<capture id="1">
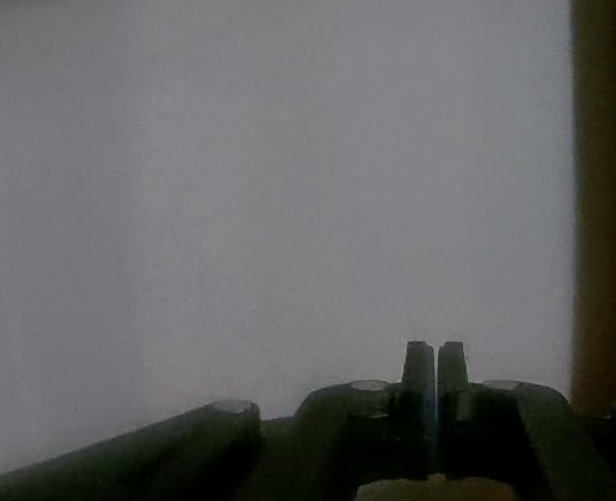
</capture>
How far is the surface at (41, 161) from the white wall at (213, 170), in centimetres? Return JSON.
{"estimate_cm": 8.1}

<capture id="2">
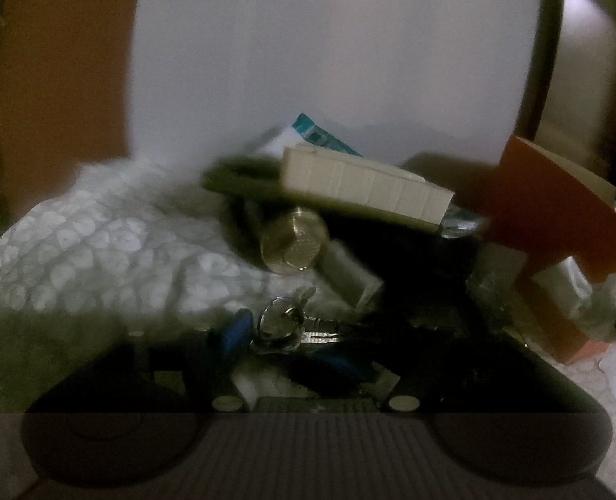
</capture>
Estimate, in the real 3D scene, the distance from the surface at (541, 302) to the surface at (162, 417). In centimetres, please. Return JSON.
{"estimate_cm": 24.2}

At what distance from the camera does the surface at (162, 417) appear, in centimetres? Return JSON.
{"estimate_cm": 5.8}

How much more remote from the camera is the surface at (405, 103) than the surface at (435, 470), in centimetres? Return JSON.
{"estimate_cm": 24.0}

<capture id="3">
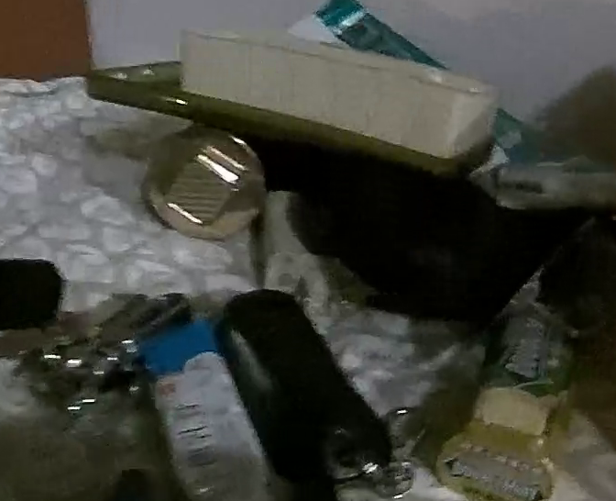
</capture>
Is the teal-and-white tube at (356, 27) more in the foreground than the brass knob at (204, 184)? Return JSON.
{"estimate": false}

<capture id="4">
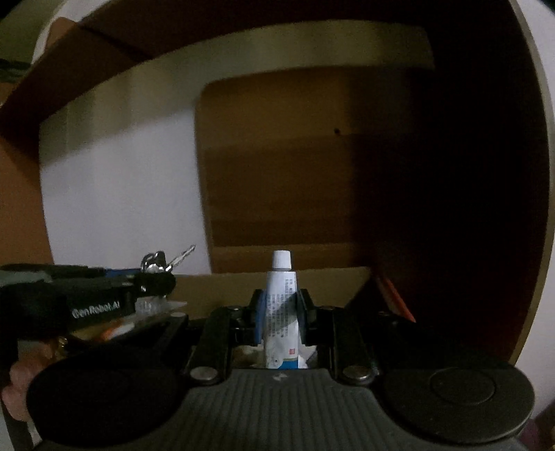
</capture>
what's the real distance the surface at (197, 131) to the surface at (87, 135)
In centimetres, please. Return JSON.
{"estimate_cm": 25.2}

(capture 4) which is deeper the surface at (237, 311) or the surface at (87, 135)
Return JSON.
{"estimate": "surface at (87, 135)"}

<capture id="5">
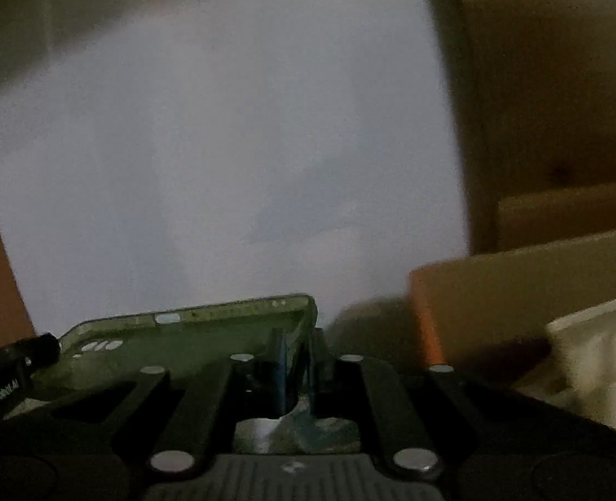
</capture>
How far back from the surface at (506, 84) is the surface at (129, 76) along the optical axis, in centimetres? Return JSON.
{"estimate_cm": 6.0}

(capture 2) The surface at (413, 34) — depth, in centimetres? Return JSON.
{"estimate_cm": 23.6}

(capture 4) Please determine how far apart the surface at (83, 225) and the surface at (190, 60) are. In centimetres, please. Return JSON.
{"estimate_cm": 36.2}

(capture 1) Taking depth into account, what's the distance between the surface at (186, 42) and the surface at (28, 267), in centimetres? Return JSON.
{"estimate_cm": 12.1}

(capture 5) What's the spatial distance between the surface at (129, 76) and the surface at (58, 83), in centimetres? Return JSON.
{"estimate_cm": 8.3}

